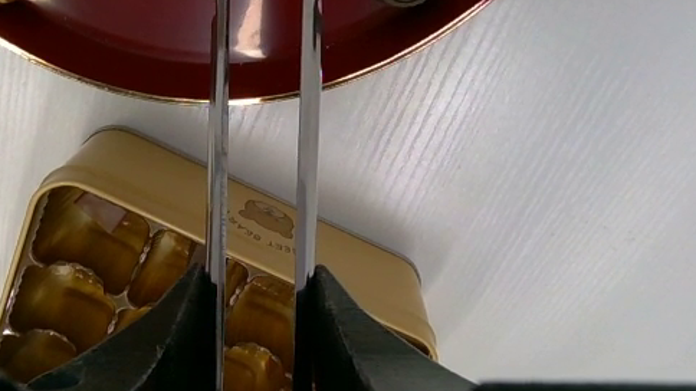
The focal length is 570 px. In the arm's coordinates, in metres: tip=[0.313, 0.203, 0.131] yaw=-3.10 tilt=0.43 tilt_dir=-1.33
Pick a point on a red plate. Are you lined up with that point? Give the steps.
Red plate: pixel (118, 10)
Where the gripper would land: (287, 133)
Offset right in the picture: about -0.070 m
Offset up in the picture: about 0.052 m
Picture right, in the arm's axes = (cos(yaw), sin(yaw)) = (cos(-3.10), sin(-3.10)) = (-0.999, -0.042)
Picture up, in the arm's axes = (-sin(yaw), cos(yaw)) = (0.042, -0.999)
Move = offset right * picture right + offset up * picture up = -0.070 * (-0.999, -0.042) + 0.052 * (0.042, -0.999) = (0.072, -0.049) m
New position = tip + move = (0.313, 0.203) + (0.072, -0.049) = (0.385, 0.154) m
Distance to move = sqrt(0.072^2 + (-0.049)^2) = 0.087 m
Lined up (within 0.02 m)? 0.087 >= 0.02, so no
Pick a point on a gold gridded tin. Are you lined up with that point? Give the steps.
Gold gridded tin: pixel (112, 230)
Where the gripper would land: (287, 133)
Offset right in the picture: about -0.070 m
Offset up in the picture: about -0.032 m
Picture right, in the arm's axes = (cos(yaw), sin(yaw)) = (cos(-3.10), sin(-3.10)) = (-0.999, -0.042)
Picture up, in the arm's axes = (-sin(yaw), cos(yaw)) = (0.042, -0.999)
Move = offset right * picture right + offset up * picture up = -0.070 * (-0.999, -0.042) + (-0.032) * (0.042, -0.999) = (0.069, 0.035) m
New position = tip + move = (0.313, 0.203) + (0.069, 0.035) = (0.382, 0.238) m
Distance to move = sqrt(0.069^2 + 0.035^2) = 0.077 m
Lined up (within 0.02 m)? 0.077 >= 0.02, so no
